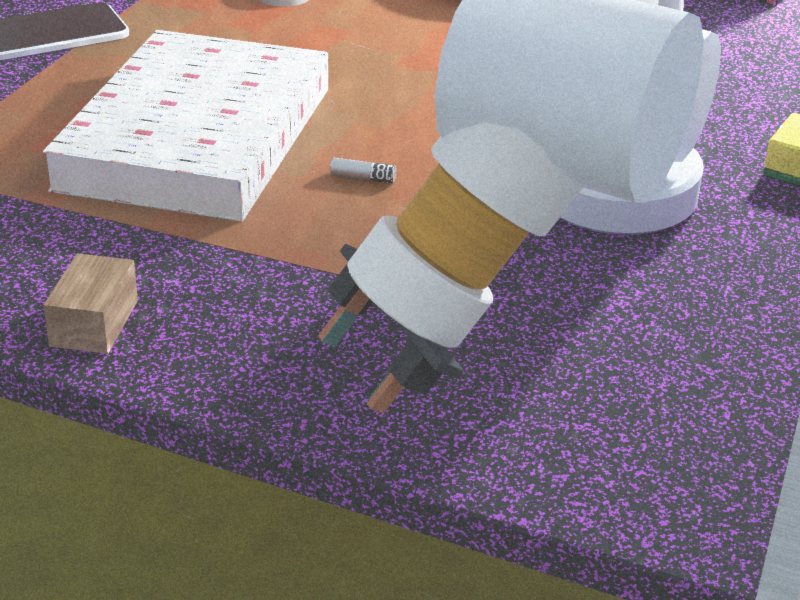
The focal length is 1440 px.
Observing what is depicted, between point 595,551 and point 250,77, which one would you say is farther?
point 250,77

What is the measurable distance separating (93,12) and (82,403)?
1.865 feet

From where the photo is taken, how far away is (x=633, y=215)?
3.493ft

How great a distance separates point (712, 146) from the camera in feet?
3.923

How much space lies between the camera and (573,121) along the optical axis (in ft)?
2.279

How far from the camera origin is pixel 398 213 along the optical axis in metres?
1.095

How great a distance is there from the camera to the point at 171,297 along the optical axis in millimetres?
997

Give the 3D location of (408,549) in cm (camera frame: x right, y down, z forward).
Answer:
(1.2, 35.7, 206.5)

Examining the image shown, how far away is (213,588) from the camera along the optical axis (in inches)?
78.46

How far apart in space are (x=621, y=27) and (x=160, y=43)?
0.646 metres

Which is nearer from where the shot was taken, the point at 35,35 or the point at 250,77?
the point at 250,77

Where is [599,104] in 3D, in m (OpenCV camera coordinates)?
(0.095, -0.093, 0.686)

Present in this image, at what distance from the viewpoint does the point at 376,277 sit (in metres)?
0.743

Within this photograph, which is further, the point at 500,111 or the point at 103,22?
the point at 103,22

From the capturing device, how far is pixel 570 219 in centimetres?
108.3

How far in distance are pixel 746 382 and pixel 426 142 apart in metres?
0.373

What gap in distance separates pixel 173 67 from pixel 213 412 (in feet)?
1.374

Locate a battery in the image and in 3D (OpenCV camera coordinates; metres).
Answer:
[363,170], at (-0.028, -0.101, 1.125)
